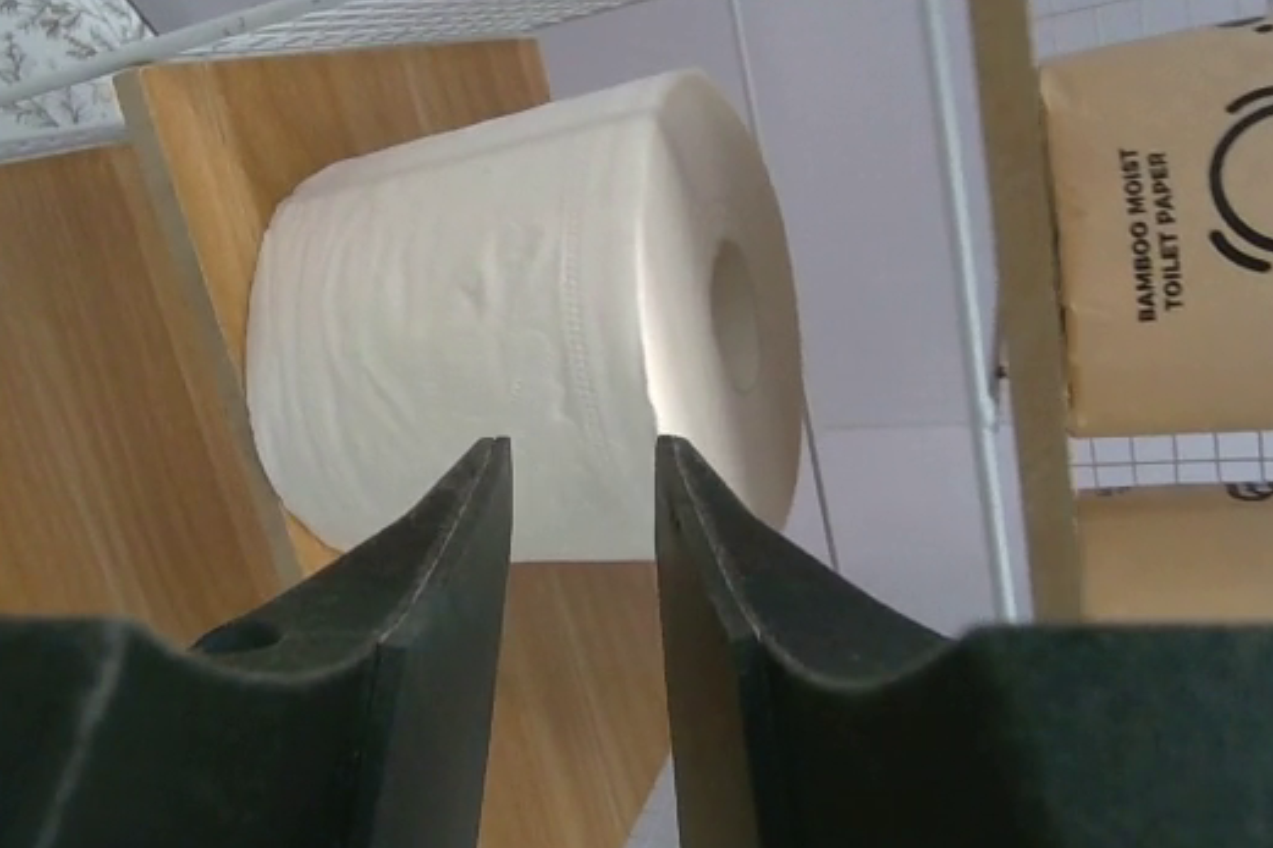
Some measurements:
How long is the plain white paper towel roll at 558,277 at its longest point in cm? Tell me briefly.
Roughly 14.2 cm at its longest.
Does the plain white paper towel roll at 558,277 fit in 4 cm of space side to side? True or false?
false
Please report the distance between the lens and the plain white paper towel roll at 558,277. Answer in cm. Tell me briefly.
Maybe 18.4 cm.
